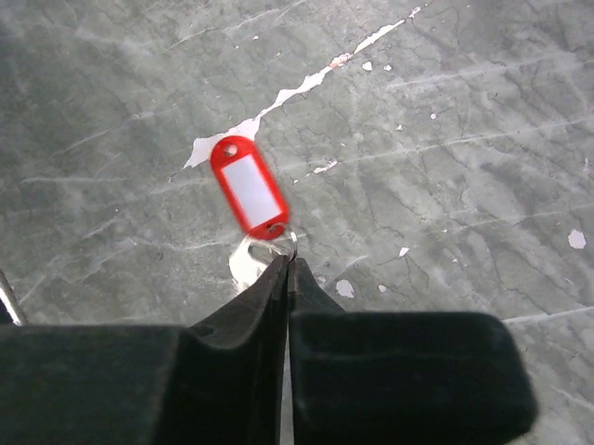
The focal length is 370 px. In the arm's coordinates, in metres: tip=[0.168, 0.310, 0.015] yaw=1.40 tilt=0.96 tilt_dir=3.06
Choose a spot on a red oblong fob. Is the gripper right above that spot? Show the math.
Red oblong fob: pixel (251, 189)
Going straight down, the gripper lands at: (298, 260)
Offset right in the image ≈ -0.019 m
Offset up in the image ≈ 0.030 m
Image right, in the arm's axes = (cos(yaw), sin(yaw)) = (cos(1.40), sin(1.40)) = (0.170, 0.985)
Image up, in the arm's axes = (-sin(yaw), cos(yaw)) = (-0.985, 0.170)
Move = offset right × image right + offset up × image up = -0.019 × (0.170, 0.985) + 0.030 × (-0.985, 0.170) = (-0.033, -0.014) m
Goal = tip + move = (0.168, 0.310) + (-0.033, -0.014) = (0.135, 0.296) m
Length of the move = √((-0.033)² + (-0.014)²) = 0.036 m
Lined up (within 0.02 m)? 0.036 ≥ 0.02, so no
